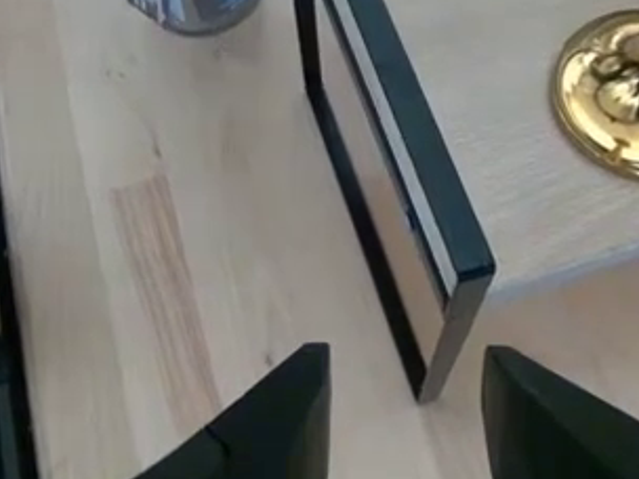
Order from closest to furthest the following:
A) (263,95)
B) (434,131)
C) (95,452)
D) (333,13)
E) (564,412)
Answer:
1. (564,412)
2. (434,131)
3. (333,13)
4. (95,452)
5. (263,95)

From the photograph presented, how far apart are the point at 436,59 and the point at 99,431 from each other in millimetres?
246

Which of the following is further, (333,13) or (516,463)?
(333,13)

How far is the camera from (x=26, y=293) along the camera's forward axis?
38.5 centimetres

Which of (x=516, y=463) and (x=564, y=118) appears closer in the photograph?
(x=516, y=463)

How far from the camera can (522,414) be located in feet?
0.285

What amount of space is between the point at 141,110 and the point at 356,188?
0.144 m

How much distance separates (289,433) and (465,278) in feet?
0.368

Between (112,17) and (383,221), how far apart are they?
234mm

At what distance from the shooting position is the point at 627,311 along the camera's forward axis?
0.345m

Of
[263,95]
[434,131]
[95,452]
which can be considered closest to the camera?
[434,131]

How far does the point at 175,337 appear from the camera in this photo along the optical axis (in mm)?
364

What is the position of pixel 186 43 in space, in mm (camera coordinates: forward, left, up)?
(446, 85, 126)

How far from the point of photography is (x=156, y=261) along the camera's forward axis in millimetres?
384

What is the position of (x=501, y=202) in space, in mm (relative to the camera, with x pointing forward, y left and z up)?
(216, -58, 12)

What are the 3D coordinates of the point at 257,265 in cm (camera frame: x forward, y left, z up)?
(37.6, 3.3, -1.5)

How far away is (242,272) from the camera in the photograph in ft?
1.233

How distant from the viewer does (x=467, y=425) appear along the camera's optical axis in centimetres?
32.9

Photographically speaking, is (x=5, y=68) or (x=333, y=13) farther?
(x=5, y=68)

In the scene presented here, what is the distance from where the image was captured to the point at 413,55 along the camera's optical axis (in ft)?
0.806

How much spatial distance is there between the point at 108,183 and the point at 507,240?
27.1 centimetres

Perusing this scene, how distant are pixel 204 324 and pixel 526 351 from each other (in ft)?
0.551

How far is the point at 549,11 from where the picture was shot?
247 mm
